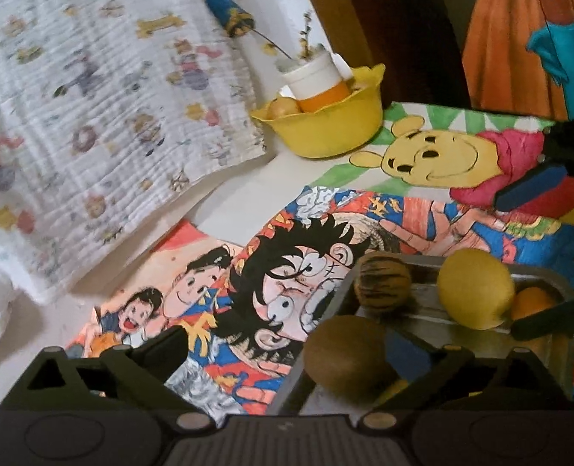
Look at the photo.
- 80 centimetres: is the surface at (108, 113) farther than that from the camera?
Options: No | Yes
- No
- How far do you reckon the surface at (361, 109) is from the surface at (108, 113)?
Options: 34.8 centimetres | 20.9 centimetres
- 34.8 centimetres
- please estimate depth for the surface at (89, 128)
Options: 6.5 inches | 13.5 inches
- 13.5 inches
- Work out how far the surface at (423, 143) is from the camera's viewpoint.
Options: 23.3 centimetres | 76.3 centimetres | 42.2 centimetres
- 42.2 centimetres
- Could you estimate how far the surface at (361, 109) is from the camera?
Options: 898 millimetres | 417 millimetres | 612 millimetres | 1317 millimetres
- 417 millimetres
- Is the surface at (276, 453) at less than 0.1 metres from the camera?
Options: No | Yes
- Yes
